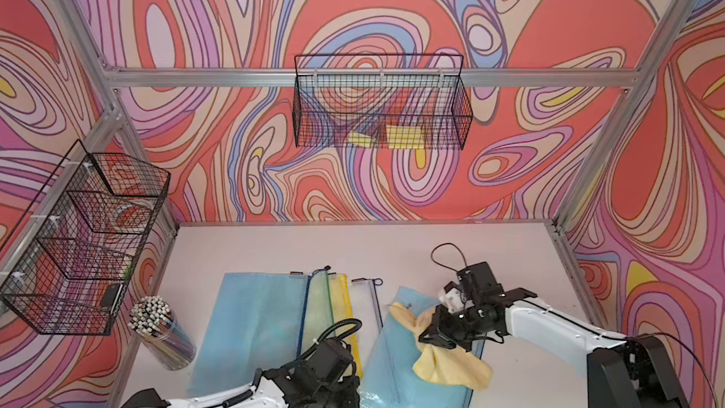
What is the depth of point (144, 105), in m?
0.975
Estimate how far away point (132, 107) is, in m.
0.973
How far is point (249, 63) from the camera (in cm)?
91.5
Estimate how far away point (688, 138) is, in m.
0.802
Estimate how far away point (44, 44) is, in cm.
75.6
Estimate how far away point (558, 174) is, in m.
1.150
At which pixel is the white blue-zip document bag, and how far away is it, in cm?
(367, 295), 106.8 cm
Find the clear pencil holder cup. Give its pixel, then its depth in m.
(153, 319), 0.809 m
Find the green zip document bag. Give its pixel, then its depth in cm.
(318, 316), 101.2 cm
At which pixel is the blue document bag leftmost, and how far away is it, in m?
(253, 324), 1.013 m
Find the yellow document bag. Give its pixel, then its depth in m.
(340, 297), 1.052 m
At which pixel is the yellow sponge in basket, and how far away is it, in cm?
(407, 133), 93.0 cm
